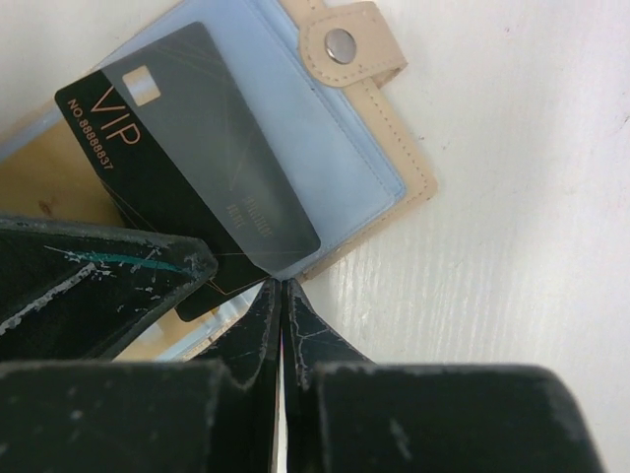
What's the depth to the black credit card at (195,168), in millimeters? 137 mm or so.
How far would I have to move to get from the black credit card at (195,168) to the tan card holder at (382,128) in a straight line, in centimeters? 6.5 cm or so.
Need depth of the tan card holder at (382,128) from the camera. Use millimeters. I'd say 149 mm.
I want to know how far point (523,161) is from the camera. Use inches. Close to 6.4 in.
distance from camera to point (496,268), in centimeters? Close to 16.6 cm.
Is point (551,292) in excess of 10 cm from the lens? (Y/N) Y
